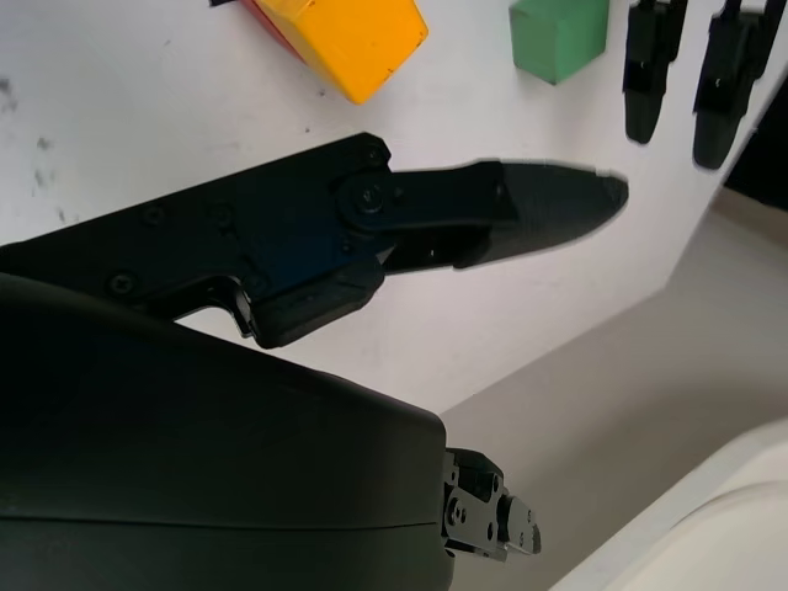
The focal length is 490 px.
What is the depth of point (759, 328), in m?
1.05
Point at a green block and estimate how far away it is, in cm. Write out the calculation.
Location: (560, 35)
Endpoints: (512, 42), (605, 42)
Span in pixels = 605 − 512 = 93 px
Physical span ≈ 6.3 cm
Depth = focal length × physical span / span in pixels = 490 × 6.3 / 93 = 33.2 cm
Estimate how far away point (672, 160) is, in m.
0.59
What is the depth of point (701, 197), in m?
0.70
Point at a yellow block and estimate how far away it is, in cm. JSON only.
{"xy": [358, 42], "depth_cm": 19.7}
